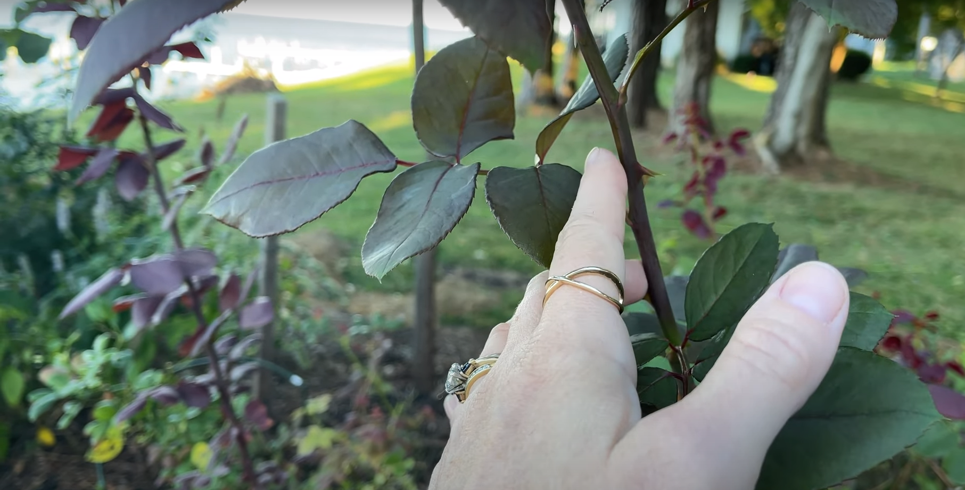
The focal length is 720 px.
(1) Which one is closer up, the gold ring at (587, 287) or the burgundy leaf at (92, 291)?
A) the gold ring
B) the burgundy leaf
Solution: A
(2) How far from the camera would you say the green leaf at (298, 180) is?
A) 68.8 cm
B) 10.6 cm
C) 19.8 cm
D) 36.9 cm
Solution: C
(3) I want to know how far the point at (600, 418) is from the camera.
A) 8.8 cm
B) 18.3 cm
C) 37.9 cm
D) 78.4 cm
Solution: B
